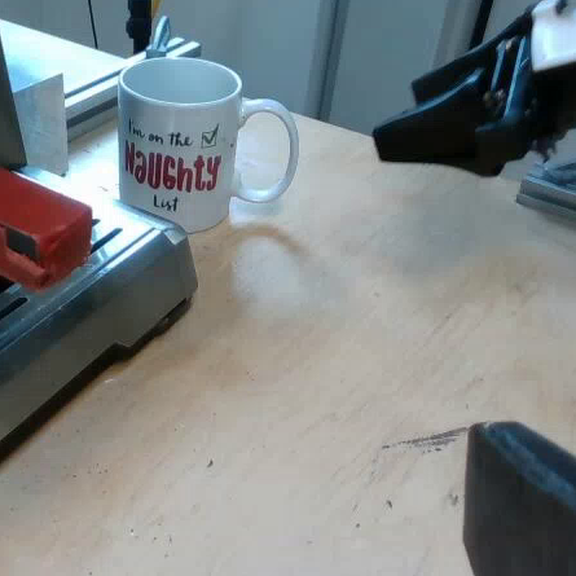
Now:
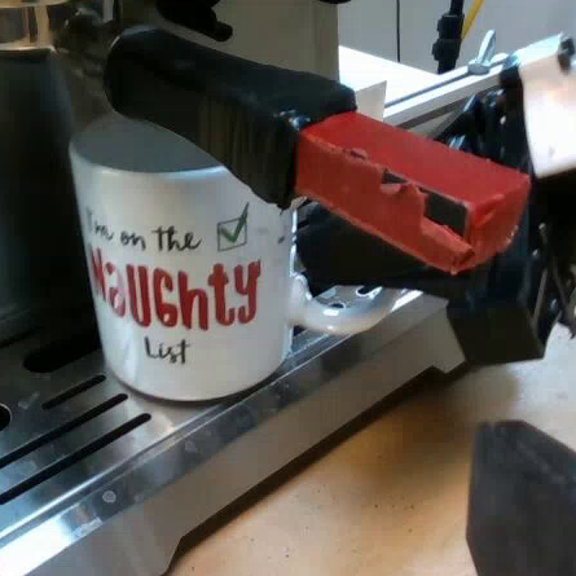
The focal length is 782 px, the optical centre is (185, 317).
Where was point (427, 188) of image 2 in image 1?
[4, 223]
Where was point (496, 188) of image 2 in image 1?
[60, 220]
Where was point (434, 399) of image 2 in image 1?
[124, 370]
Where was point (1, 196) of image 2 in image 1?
out of view
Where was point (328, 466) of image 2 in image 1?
[30, 448]
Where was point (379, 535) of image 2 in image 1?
[77, 502]
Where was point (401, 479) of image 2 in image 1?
[96, 447]
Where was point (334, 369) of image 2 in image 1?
[21, 360]
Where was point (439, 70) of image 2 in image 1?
[134, 49]
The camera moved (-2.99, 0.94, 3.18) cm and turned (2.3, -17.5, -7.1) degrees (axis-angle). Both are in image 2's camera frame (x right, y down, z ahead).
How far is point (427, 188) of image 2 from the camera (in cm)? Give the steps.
Same point in image 1: (4, 223)
Lens distortion: small
With the camera's turn undone = (4, 223) rotated by (-2.3, 17.5, 7.1) degrees = (256, 250)
Shift in x = 256 - 427 = -171 px
Pixels from centre = 256 - 185 = 71 px
Depth = (focal length × move right - pixels from centre × move ahead) / shift = (782 × (-2.99) - 71 × 3.18) / (-171) = (-2338.18 - 225.78) / (-171) = -2563.96 / (-171) = 15.0 cm
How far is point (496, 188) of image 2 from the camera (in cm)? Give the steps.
Same point in image 1: (60, 220)
Lens distortion: small
With the camera's turn undone = (60, 220) rotated by (-2.3, 17.5, 7.1) degrees = (311, 252)
Shift in x = 311 - 496 = -185 px
Pixels from centre = 311 - 185 = 126 px
Depth = (focal length × move right - pixels from centre × move ahead) / shift = (782 × (-2.99) - 126 × 3.18) / (-185) = (-2338.18 - 400.68) / (-185) = -2738.86 / (-185) = 14.8 cm
